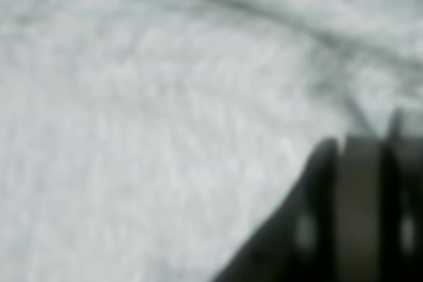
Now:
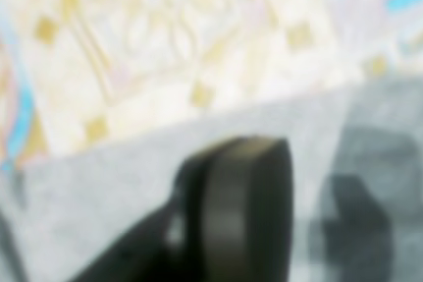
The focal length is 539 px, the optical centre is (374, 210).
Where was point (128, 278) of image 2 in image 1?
on the gripper
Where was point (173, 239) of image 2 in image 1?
on the gripper
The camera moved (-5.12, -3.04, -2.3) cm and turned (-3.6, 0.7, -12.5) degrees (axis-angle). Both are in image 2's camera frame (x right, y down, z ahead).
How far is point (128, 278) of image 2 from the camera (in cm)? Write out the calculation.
Same point in image 1: it moves with the camera, so can't triangulate
Estimated depth ≈ 7.4 cm
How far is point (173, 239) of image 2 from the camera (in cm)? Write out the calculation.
Same point in image 1: it moves with the camera, so can't triangulate
Estimated depth ≈ 8.2 cm
